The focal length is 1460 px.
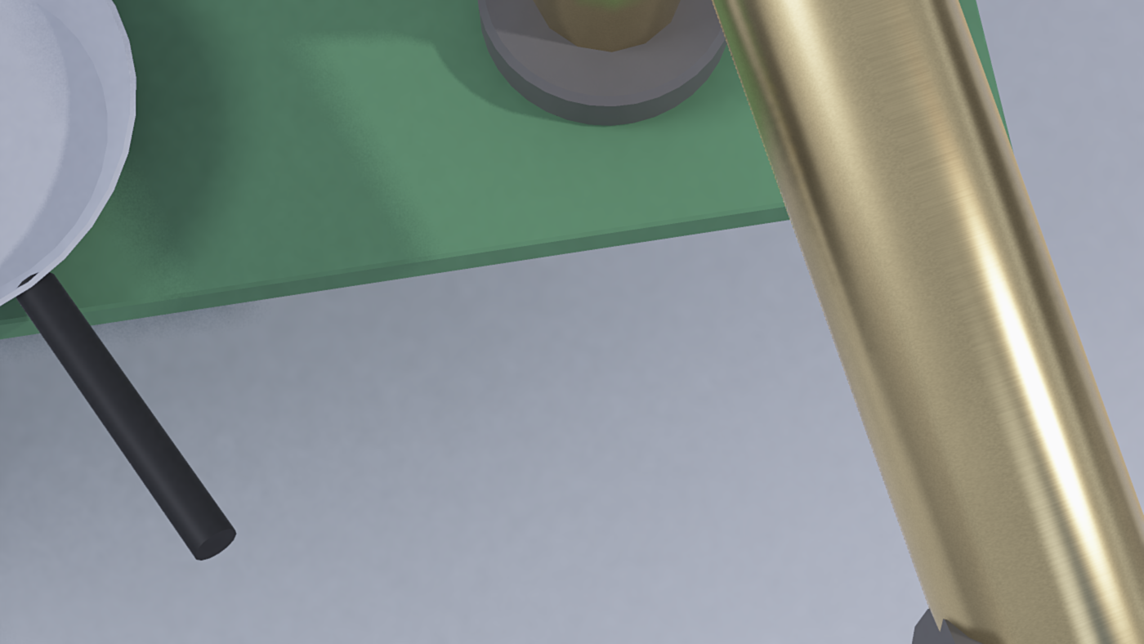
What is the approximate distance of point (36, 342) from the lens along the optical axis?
61.50 inches

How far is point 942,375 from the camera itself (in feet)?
1.610

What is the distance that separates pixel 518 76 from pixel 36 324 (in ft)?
0.901

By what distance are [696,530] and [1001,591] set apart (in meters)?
1.032

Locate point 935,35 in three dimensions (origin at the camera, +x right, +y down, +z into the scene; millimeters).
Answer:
(123, -97, 495)

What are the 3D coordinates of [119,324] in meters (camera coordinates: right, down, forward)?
(-0.484, 0.003, 1.567)

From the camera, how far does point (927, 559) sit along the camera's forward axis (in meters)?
0.514

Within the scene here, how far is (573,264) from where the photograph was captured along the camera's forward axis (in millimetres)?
1585

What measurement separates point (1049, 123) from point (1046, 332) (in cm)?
121.2

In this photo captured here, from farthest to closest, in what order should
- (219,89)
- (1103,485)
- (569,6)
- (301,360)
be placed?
(301,360), (219,89), (569,6), (1103,485)

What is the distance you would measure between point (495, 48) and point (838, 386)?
872mm

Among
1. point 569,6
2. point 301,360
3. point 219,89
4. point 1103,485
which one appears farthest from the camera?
point 301,360

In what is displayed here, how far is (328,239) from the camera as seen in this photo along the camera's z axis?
77.9 cm

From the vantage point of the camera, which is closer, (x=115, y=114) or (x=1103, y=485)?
(x=1103, y=485)

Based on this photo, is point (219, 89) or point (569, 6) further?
point (219, 89)

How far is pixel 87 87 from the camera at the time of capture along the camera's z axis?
0.795 m

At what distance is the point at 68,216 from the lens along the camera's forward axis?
77.7 centimetres

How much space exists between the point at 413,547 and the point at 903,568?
1.658 ft

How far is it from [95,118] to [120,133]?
41 mm

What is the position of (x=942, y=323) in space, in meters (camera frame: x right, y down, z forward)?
(0.124, 0.000, 0.489)

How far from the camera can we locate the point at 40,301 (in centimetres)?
72.2

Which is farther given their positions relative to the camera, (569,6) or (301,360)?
(301,360)

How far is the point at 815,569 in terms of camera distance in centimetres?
150.7
